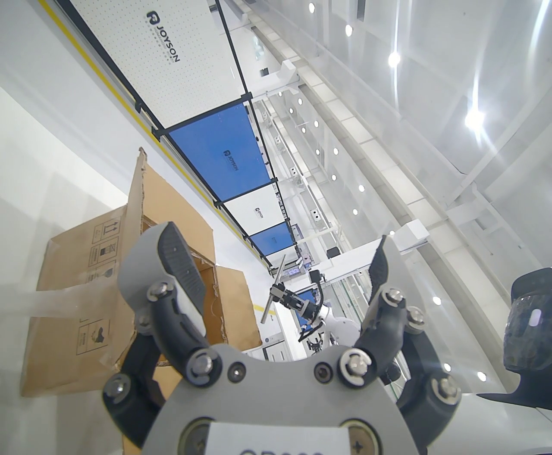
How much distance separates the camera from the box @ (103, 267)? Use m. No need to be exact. The depth is 0.3 metres.
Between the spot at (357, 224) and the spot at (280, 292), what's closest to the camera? The spot at (280, 292).
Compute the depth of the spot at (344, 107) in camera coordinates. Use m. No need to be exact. 6.3 metres or so.
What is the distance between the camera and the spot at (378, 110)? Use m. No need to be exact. I'd say 5.3 metres.
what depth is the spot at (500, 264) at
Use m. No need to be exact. Roughly 3.9 metres from the viewpoint.
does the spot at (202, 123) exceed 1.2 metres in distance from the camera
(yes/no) yes
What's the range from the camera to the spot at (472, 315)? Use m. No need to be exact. 4.3 metres.
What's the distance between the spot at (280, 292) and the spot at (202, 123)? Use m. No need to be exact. roughly 2.4 metres
